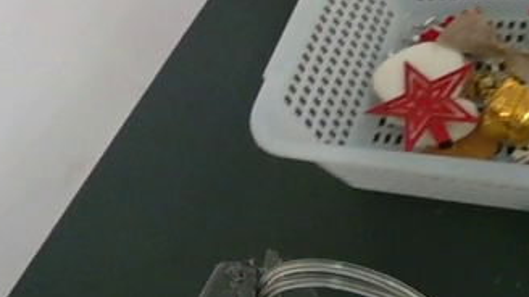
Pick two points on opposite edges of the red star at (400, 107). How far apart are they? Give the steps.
True span: about 6.8 cm
Edge pixels: (369, 110), (458, 102)
Apparent span = sqrt((458 - 369)^2 + (110 - 102)^2) = 89 px
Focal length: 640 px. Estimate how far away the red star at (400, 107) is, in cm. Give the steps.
Depth = focal length * true span / apparent span = 640 * 6.8 / 89 = 48.9 cm
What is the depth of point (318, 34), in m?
0.501
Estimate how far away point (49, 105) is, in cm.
59.0
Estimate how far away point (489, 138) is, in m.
0.455
